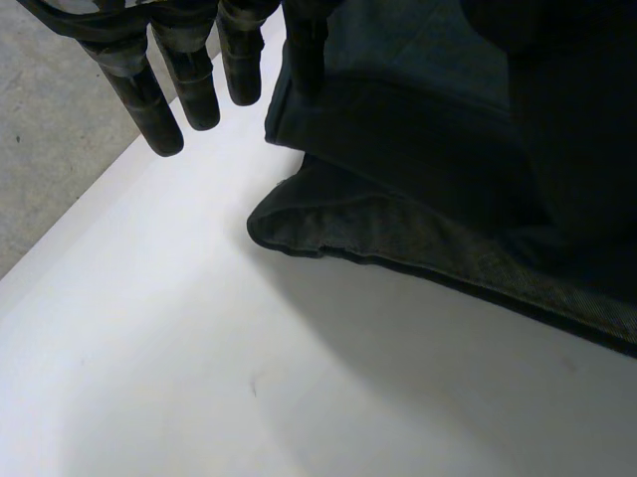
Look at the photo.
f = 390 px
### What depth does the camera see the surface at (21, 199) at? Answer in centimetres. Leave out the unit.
52.3

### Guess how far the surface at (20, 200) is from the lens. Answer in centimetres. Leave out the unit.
52.3

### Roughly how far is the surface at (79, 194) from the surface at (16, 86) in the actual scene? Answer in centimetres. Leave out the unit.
14.8

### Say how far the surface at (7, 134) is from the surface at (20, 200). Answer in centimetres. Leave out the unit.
8.6

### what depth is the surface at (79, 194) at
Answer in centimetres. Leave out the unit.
55.4

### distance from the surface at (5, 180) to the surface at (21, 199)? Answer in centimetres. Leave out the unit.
2.9

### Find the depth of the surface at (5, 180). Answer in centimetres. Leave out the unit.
50.7

